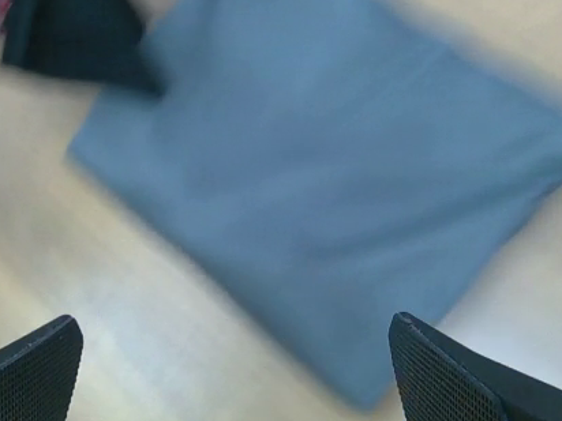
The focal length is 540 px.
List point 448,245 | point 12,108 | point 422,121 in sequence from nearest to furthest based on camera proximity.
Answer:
point 448,245 → point 422,121 → point 12,108

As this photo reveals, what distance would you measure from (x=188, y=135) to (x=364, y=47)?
11.7 centimetres

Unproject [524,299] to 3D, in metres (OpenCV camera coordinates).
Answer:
(0.129, 0.047, 0.287)

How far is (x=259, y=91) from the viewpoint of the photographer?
0.32 m

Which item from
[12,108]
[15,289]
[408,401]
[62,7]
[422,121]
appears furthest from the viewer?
[12,108]

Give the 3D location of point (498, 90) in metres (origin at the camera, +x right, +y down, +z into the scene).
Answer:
(0.123, -0.068, 0.316)

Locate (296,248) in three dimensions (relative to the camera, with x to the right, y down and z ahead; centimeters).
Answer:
(0.8, 2.1, 29.0)

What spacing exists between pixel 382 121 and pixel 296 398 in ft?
0.54

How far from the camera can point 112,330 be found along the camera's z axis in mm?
325

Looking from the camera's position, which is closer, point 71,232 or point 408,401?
point 408,401

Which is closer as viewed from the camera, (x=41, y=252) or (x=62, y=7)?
(x=62, y=7)

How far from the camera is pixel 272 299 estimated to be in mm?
284

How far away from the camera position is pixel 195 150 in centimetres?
31.3

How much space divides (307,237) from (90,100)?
0.615 feet

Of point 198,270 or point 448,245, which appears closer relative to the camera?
point 448,245

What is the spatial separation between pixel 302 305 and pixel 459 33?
18.7cm

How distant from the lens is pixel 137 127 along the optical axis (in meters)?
0.32

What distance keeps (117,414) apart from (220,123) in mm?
186

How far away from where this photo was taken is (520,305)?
0.29 meters

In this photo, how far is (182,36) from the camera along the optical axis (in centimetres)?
32.8

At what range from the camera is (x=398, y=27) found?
336mm

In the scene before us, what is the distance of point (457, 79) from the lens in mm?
322

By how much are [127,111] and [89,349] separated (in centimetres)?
15.0
